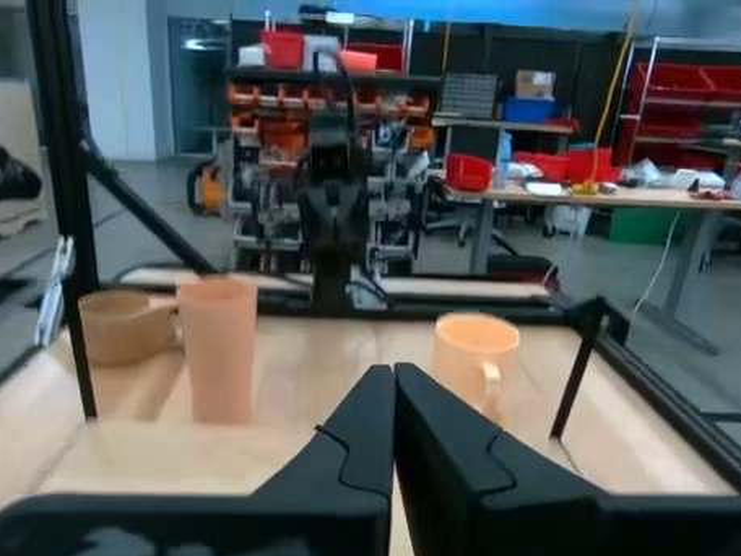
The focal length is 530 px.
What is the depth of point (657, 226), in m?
3.90
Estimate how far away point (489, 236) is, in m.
2.63
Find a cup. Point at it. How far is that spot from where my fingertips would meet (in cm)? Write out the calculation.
Where the fingertips would meet: pixel (388, 385), depth: about 10.9 cm
Cup: pixel (215, 299), depth: about 52.3 cm
Ahead = object depth - fingertip depth = 52.3 - 10.9 = 41.4 cm
Right of the fingertips: about -13.2 cm
Down from the fingertips: about -1.5 cm
Total distance = sqrt(ahead^2 + right^2 + down^2) = sqrt(41.4^2 + (-13.2)^2 + (-1.5)^2) = 43.5 cm
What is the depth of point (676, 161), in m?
3.81
